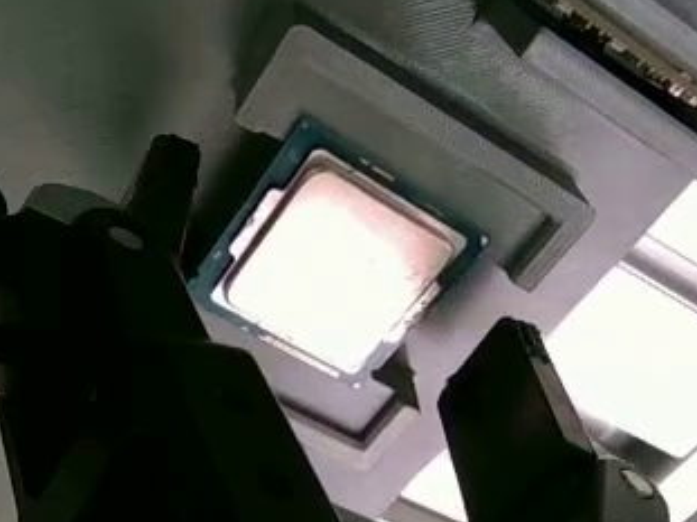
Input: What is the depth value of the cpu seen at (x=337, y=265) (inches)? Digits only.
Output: 5.7
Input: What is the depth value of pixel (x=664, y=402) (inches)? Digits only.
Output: 7.5
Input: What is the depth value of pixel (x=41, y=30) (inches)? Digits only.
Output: 5.4
